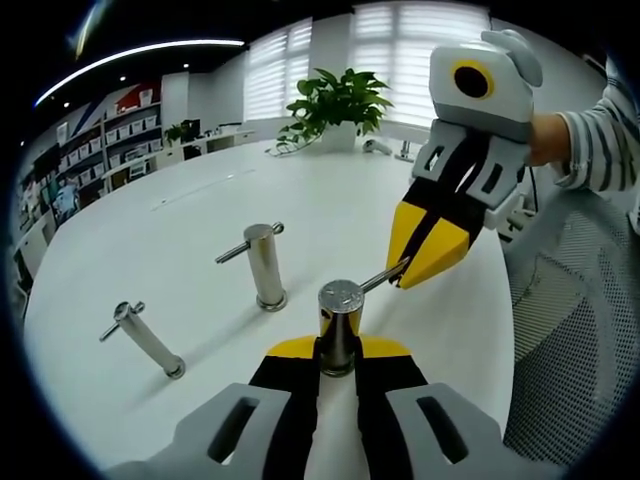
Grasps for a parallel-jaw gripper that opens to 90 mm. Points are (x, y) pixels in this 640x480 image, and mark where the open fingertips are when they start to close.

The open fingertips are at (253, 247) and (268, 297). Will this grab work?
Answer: Yes

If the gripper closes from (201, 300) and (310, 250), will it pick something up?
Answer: Yes

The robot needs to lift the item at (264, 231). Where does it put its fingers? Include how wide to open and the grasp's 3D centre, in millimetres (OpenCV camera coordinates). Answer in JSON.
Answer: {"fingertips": [[213, 289], [299, 256]], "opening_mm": 66, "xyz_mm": [-52, 19, 137]}

